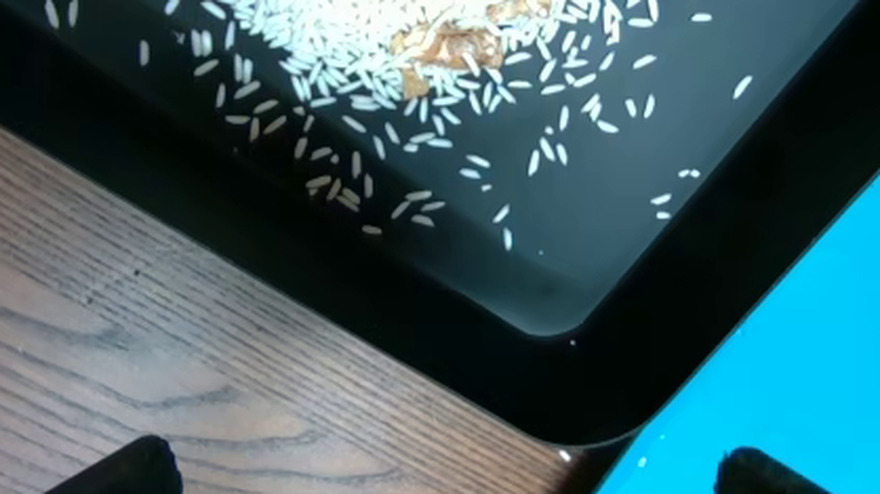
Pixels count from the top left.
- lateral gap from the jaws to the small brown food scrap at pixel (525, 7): 1.9 cm right.
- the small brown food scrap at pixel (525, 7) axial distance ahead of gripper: 11.2 cm.
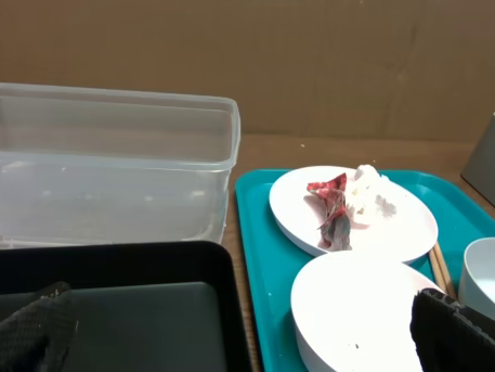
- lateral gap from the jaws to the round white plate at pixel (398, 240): 16.6 cm right.
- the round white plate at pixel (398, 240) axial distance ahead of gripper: 24.5 cm.
